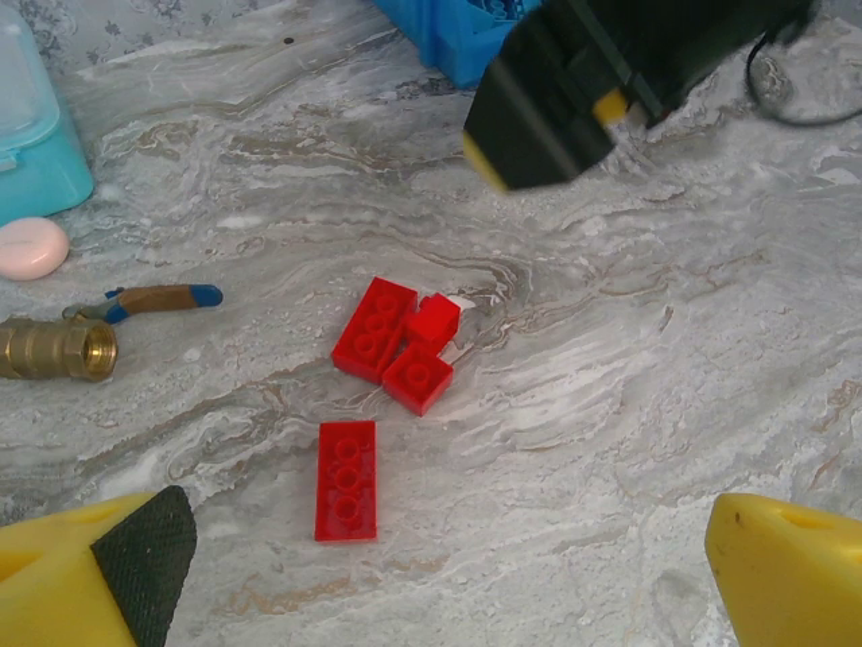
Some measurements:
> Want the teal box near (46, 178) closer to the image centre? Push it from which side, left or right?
Left.
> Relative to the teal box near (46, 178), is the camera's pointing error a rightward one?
Yes.
